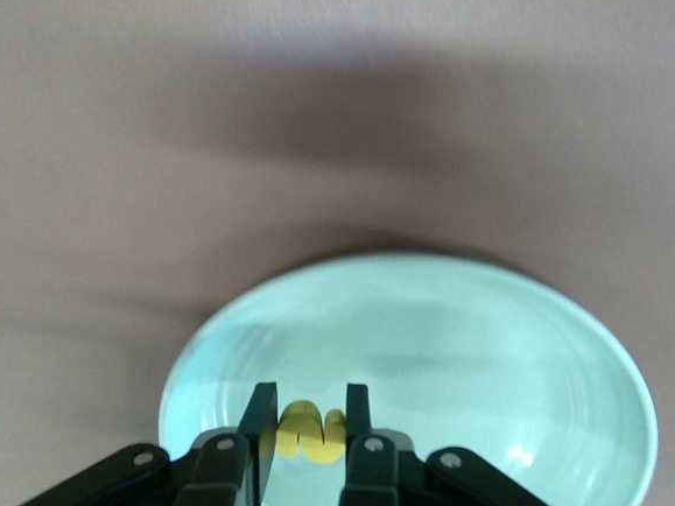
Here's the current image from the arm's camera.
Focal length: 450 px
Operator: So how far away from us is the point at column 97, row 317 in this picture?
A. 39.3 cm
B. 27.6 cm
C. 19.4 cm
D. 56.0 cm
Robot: C
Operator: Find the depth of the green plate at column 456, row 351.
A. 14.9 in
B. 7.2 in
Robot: B
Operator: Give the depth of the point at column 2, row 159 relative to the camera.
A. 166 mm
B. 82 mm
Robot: A
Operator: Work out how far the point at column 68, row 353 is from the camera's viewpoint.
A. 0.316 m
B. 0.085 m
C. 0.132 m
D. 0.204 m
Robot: D
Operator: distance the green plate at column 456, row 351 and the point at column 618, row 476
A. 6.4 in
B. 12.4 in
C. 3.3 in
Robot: C
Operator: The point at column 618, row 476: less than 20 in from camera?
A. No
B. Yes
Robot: B
